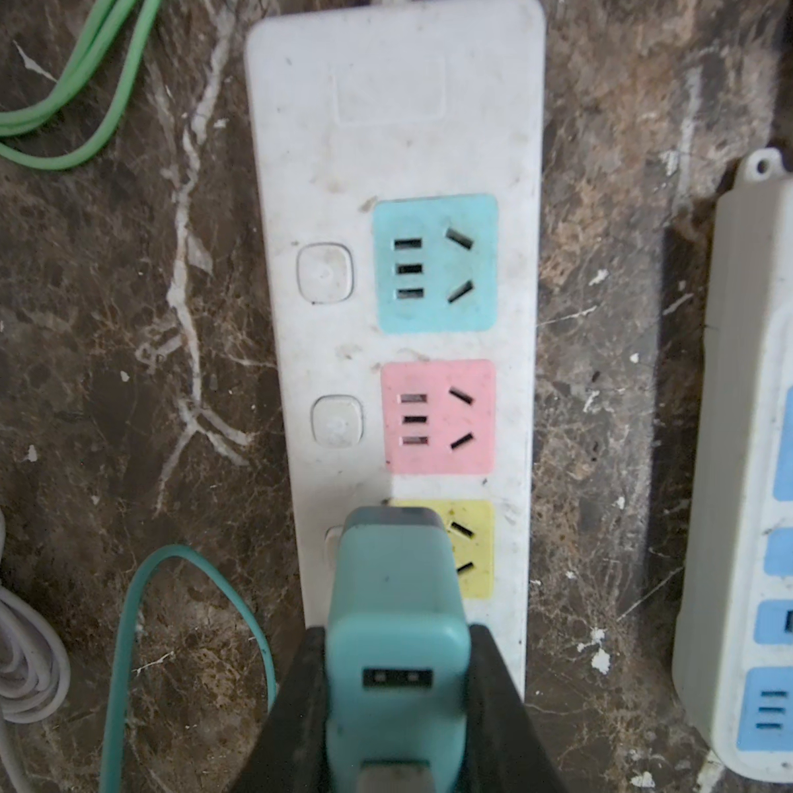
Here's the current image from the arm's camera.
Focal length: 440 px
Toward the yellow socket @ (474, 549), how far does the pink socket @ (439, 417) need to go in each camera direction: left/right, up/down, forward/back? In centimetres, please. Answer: Right 1.2 centimeters, down 4.0 centimeters, forward 0.9 centimeters
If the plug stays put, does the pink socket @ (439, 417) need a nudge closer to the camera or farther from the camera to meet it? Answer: Closer
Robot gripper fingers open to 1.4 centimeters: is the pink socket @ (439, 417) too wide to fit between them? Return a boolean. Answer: True
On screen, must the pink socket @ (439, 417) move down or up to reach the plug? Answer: Down
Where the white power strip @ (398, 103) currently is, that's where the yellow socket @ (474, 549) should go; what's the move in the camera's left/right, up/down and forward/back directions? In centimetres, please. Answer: Left 2.5 centimeters, up 11.7 centimeters, back 2.8 centimeters
